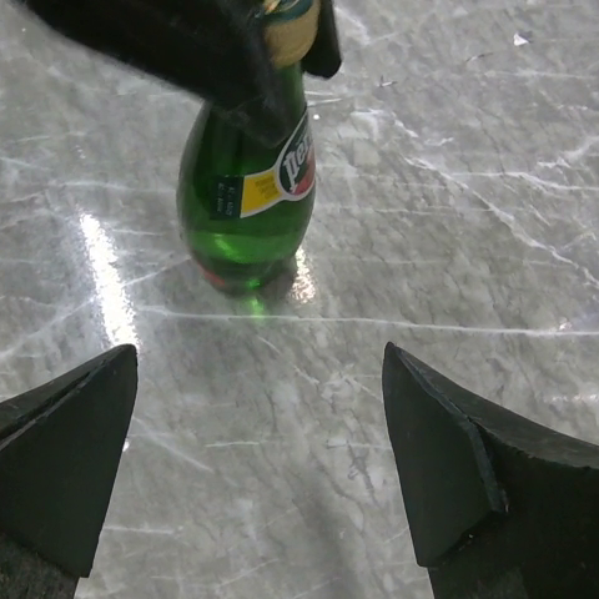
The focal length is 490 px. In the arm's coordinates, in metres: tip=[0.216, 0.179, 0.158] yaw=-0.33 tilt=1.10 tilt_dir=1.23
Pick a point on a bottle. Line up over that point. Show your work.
Bottle: pixel (246, 192)
Spot straight below the gripper: (264, 384)
Error right in the image ~ -0.005 m
Error up in the image ~ 0.071 m
Image right, in the arm's axes = (cos(yaw), sin(yaw)) = (cos(-0.33), sin(-0.33)) = (0.946, -0.324)
Image up, in the arm's axes = (-sin(yaw), cos(yaw)) = (0.324, 0.946)
Move = error right * image right + error up * image up = -0.005 * (0.946, -0.324) + 0.071 * (0.324, 0.946) = (0.018, 0.069) m
Goal = tip + move = (0.216, 0.179) + (0.018, 0.069) = (0.234, 0.248) m
Length of the move = sqrt(0.018**2 + 0.069**2) = 0.071 m
Lined up to begin with (within 0.02 m)? 0.071 >= 0.02, so no
